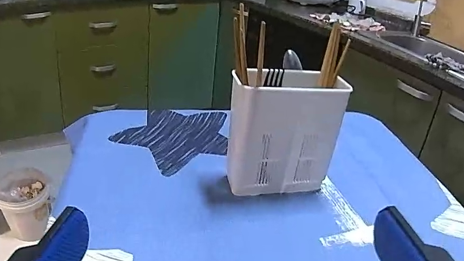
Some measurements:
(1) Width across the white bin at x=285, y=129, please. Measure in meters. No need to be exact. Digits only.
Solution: 0.14
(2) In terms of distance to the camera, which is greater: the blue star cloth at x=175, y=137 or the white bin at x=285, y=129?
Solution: blue star cloth
